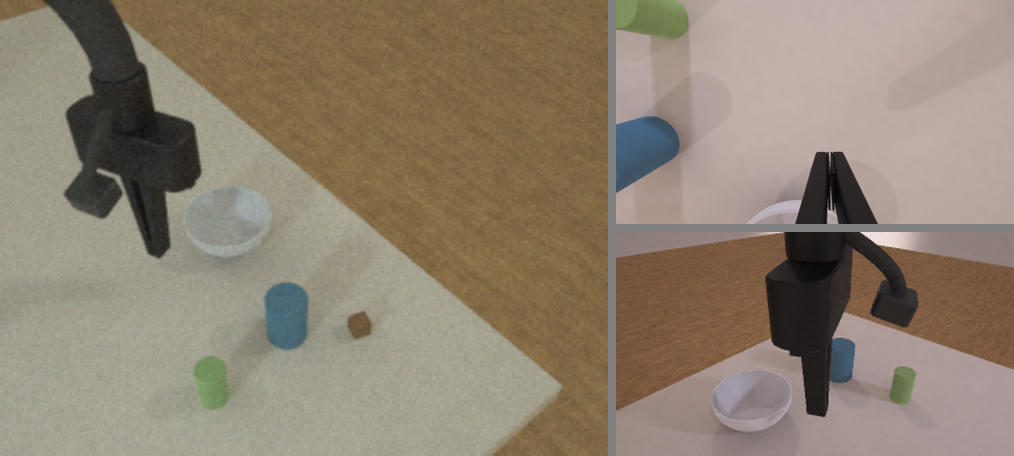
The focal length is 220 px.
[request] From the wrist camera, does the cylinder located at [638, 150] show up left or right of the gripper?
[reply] Left.
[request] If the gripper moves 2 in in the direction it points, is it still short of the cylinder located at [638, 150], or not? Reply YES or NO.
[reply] NO.
